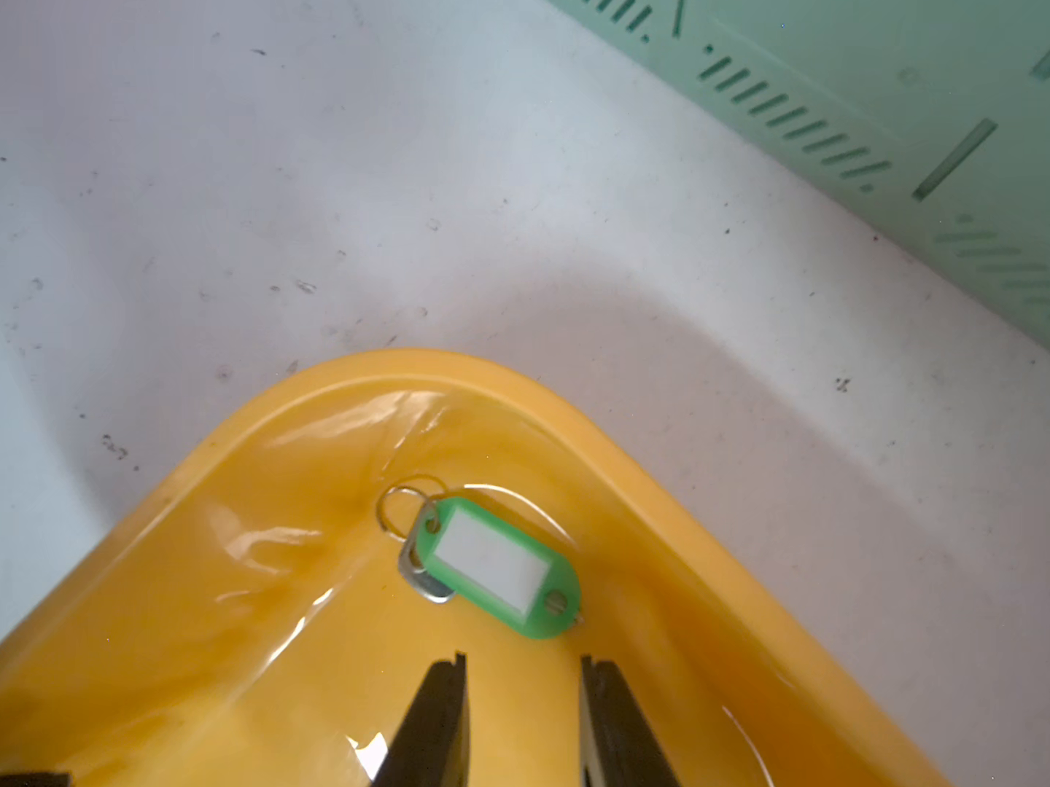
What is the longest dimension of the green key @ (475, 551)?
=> approx. 4.9 centimetres
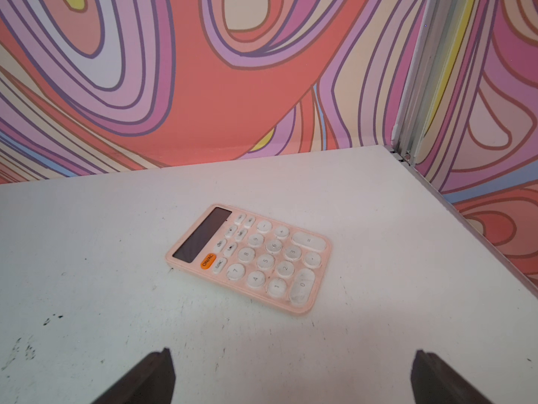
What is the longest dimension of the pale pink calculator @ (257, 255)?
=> approx. 14.1 centimetres
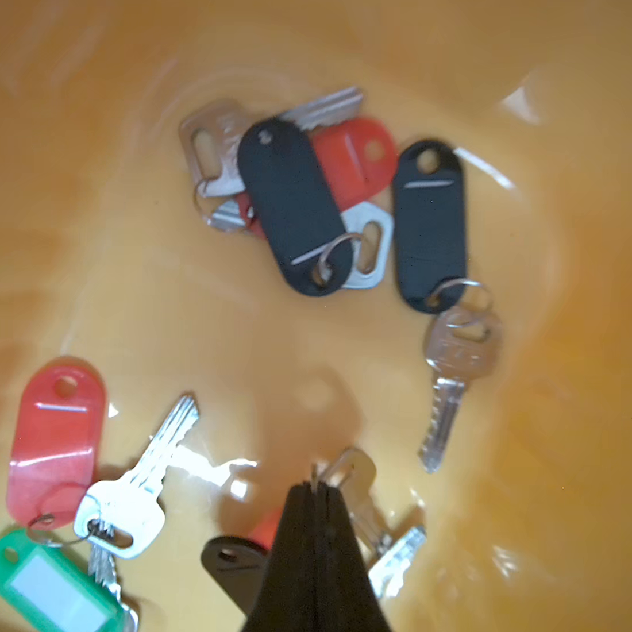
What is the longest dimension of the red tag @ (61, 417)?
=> approx. 5.0 centimetres
